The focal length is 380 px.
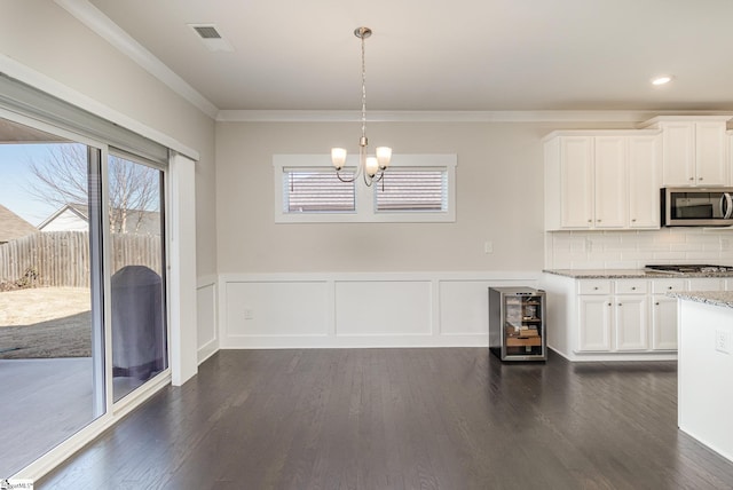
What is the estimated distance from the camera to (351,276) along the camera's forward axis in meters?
4.43

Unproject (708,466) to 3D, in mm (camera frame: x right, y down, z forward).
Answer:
(1892, 1227, 2131)

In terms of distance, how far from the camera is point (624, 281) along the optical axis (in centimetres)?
383

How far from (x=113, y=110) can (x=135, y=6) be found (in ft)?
2.18

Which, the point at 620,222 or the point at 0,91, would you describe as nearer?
the point at 0,91

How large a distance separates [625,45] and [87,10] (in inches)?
144

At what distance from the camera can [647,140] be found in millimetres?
4117

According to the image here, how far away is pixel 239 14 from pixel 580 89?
3.16 metres

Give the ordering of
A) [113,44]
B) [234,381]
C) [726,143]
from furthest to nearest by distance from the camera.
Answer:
[726,143] → [234,381] → [113,44]

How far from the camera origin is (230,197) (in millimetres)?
4430

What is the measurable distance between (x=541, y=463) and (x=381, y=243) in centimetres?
271

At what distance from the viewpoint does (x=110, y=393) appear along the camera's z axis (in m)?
2.65

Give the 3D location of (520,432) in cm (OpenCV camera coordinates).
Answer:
(101, 123, 252)

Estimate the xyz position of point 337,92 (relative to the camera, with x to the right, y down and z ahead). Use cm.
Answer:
(-28, -149, 376)

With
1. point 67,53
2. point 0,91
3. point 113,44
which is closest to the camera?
point 0,91

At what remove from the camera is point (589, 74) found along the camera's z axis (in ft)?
11.1

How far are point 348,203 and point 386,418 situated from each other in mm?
2466

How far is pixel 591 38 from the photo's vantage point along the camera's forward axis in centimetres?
277

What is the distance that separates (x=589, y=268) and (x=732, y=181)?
1699mm

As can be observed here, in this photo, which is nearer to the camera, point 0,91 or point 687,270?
point 0,91

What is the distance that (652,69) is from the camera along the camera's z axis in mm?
3289

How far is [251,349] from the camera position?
437 centimetres

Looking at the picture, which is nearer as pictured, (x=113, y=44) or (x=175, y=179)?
(x=113, y=44)
